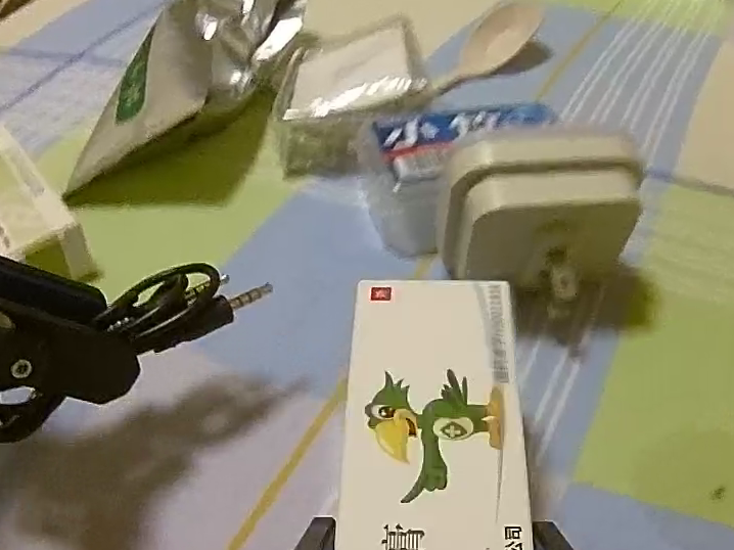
Does the white plug-in adapter need moving right or left to be centred horizontally in the frame? Answer: left
Does the white plug-in adapter measure more than 6 inches in width? Answer: No
